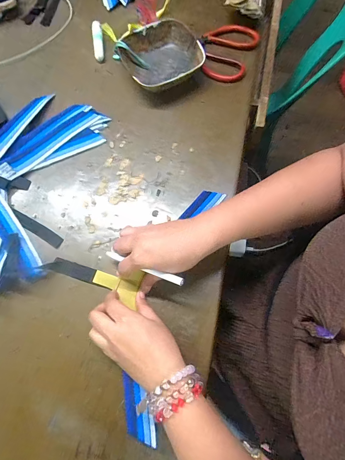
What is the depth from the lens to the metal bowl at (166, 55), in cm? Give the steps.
Opposite edges: (129, 74), (199, 40)
Physical size parallel to the image plane: about 13.6 cm
Size in pixels = sqrt((199 - 129)^2 + (74 - 40)^2) = 78 px
Focal length: about 280 px
Distance = focal length * physical size / size in pixels = 280 * 13.6 / 78 = 48.8 cm
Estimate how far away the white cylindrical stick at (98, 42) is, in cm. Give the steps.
Opposite edges: (96, 20), (100, 63)
Physical size parallel to the image plane: about 8.1 cm
Size in pixels = sqrt((100 - 96)^2 + (63 - 20)^2) = 43 px
Distance = focal length * physical size / size in pixels = 280 * 8.1 / 43 = 52.7 cm
